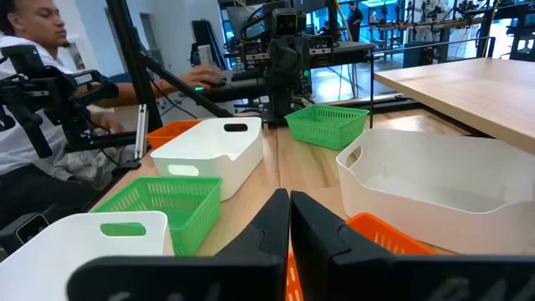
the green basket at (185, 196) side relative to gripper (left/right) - left
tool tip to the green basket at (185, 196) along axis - 265 mm
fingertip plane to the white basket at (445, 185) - 256 mm
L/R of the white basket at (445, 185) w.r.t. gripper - right
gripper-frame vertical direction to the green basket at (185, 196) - down
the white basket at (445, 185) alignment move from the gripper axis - 250 mm right / 128 mm down
